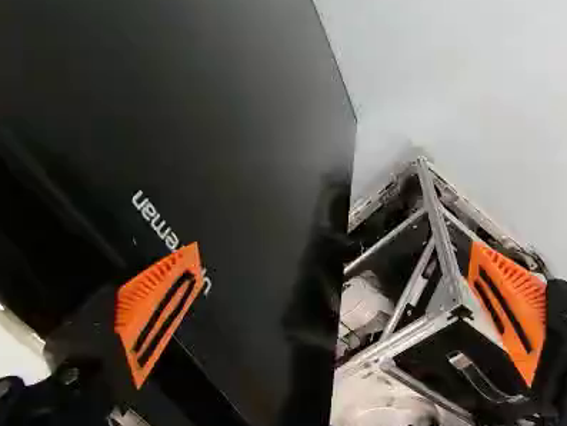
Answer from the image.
- Estimate the distance between the camera and the spot at 389,157. Roughly is fine.
- Its depth is about 94 centimetres.
- Distance from camera to the spot at 122,346: does it exceed 30 centimetres?
- nope
- Compute the depth of the spot at 362,9 in camera coordinates. Roughly is fine.
- About 74 centimetres.
- How far from the camera would you say the spot at 366,242 is? Roughly is fine.
- The camera is 100 centimetres from the spot at 366,242.
- Estimate the distance between the camera and the spot at 450,333. Roughly is fine.
- 54 centimetres or so.
- Judging from the image, how far is the spot at 362,9 from the spot at 389,157? Roughly is fine.
- Close to 40 centimetres.
- how far away is the spot at 130,315 from the spot at 366,242
Roughly is fine.
- About 91 centimetres.
- Calculate the distance from the spot at 519,339 to the spot at 122,346. Roughly is fine.
- About 14 centimetres apart.
